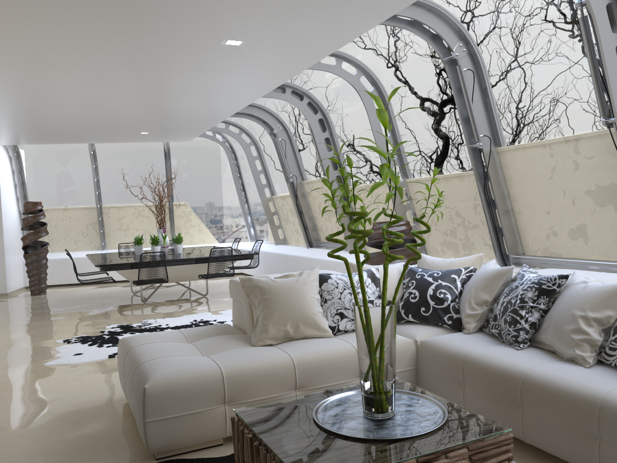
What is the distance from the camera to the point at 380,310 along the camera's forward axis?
7.80 feet

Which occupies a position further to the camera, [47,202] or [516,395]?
[47,202]

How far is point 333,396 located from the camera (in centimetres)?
272

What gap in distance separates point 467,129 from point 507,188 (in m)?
0.72

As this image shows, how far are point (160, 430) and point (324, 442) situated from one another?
120 cm

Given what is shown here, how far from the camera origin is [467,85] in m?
5.07

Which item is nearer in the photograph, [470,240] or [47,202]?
[470,240]

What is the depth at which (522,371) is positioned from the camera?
2926 mm

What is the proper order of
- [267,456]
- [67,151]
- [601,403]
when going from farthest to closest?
[67,151], [601,403], [267,456]

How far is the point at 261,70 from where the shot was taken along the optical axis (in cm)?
567

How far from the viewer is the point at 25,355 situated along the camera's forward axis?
565 centimetres

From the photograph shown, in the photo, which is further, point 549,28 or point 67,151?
point 67,151

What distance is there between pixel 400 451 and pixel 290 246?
8310 mm

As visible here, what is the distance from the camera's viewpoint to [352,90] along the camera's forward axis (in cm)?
706

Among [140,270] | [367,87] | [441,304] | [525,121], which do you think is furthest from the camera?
[140,270]

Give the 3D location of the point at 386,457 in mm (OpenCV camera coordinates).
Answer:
(298, 865, 2042)

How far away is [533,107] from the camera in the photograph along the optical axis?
480 centimetres

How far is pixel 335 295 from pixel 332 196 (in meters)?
1.54

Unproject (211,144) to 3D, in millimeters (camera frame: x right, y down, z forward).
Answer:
(-2161, -1932, 11942)

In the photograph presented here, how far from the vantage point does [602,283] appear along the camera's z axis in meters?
3.13

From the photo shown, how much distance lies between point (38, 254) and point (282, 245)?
15.4ft

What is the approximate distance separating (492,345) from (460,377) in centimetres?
30

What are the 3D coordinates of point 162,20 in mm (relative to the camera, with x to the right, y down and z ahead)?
(-1121, -1627, 4116)
